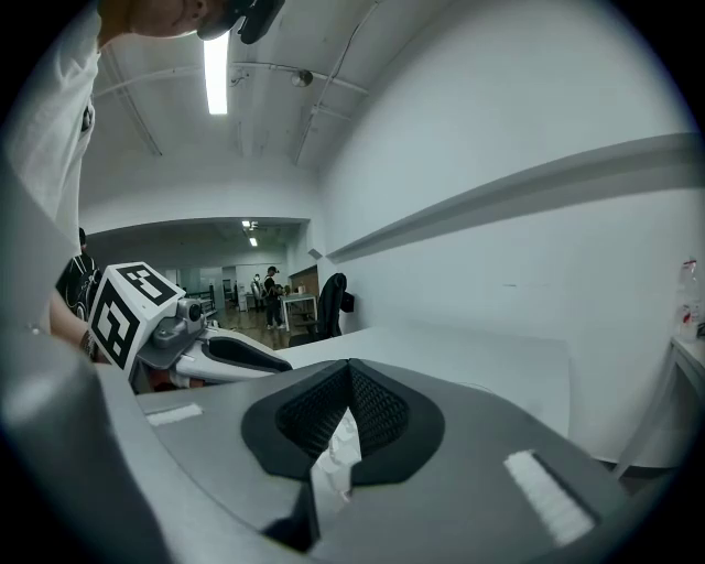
Checking the point at (358,210) against the point at (256,373), the one with less depth is the point at (256,373).
Checking the point at (477,166) against the point at (484,305), the one with less depth is the point at (477,166).
Checking the point at (202,295) against the point at (411,289), the one with less depth is the point at (411,289).
The point at (484,305) and the point at (411,289) sit about 0.60 m from each other.
The camera is separated from the point at (230,159) by 2.01 m.
